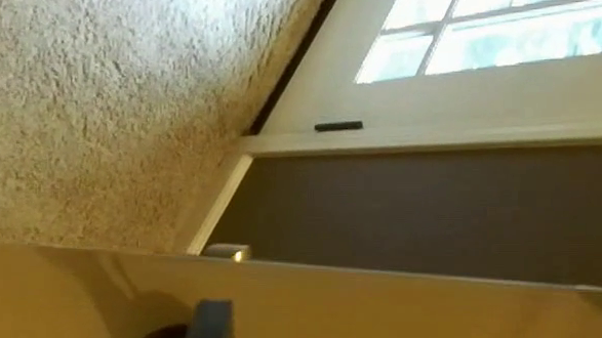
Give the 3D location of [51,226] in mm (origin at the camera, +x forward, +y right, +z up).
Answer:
(1206, -402, -94)

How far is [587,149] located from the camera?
1.085m

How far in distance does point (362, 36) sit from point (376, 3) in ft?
0.346

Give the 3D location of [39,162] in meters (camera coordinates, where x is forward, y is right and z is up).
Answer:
(1.193, -0.414, 0.009)

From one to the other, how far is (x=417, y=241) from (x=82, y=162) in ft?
1.853

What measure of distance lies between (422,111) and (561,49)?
293 mm

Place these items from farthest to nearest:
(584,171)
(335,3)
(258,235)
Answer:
1. (335,3)
2. (258,235)
3. (584,171)

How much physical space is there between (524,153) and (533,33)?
405 mm

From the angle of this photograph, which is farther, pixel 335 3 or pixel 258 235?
pixel 335 3

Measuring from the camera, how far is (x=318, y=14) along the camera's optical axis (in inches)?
68.12

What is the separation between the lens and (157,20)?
1.380m

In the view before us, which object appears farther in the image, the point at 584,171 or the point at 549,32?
the point at 549,32

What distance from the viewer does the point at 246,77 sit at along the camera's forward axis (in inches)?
61.13

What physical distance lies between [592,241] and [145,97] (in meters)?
0.787

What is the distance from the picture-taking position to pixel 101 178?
1278 mm

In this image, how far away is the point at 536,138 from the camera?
1135 millimetres

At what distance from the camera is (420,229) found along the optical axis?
1145 mm

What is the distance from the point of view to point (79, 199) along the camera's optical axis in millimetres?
1246

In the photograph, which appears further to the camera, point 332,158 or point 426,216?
point 332,158

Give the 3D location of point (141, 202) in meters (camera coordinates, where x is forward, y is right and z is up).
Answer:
(1.340, -0.286, -0.061)

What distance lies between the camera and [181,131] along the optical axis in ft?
4.636

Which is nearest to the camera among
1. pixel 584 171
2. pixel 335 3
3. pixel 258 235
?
pixel 584 171

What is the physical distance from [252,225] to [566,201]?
0.556 metres
